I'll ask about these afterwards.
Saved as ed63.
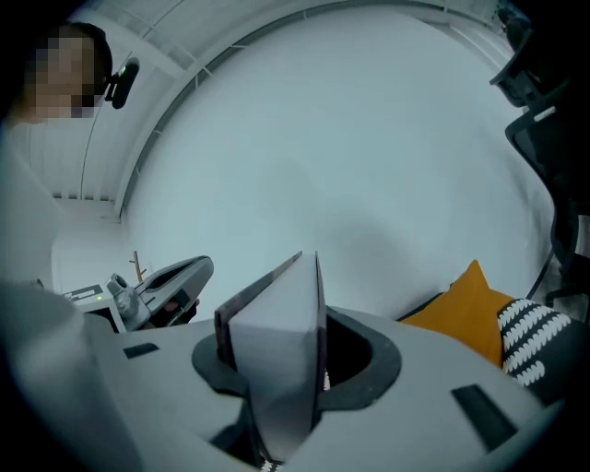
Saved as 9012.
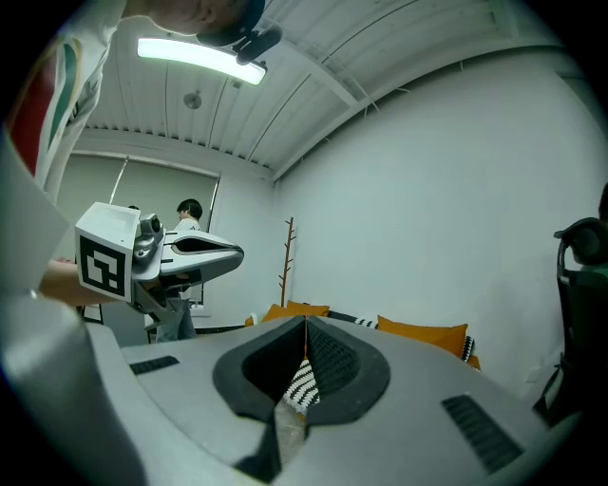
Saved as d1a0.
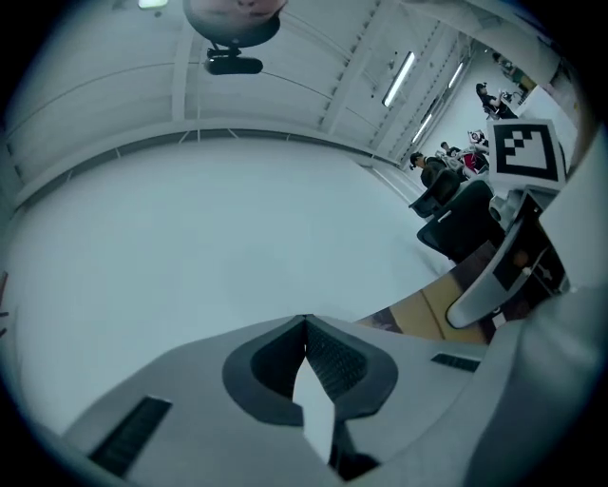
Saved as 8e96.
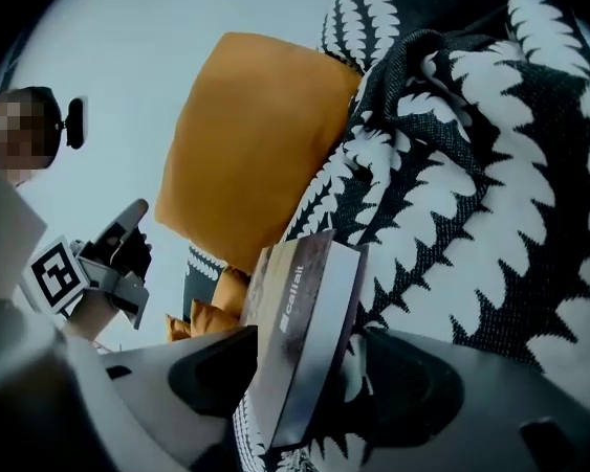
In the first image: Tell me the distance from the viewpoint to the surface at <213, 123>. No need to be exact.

About 594 millimetres

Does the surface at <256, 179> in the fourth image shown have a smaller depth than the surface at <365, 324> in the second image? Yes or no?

Yes

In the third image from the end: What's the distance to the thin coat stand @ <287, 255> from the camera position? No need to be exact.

About 1667 millimetres

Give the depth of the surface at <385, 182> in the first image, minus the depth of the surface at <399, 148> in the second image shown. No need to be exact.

-501 millimetres

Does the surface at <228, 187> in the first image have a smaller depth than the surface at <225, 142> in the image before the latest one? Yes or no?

Yes

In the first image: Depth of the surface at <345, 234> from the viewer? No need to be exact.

About 446 millimetres

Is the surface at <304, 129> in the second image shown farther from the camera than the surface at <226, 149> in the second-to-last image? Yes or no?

Yes

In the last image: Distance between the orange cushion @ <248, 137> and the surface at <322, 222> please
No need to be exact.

About 190 millimetres

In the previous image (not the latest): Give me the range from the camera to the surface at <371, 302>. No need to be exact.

About 539 millimetres

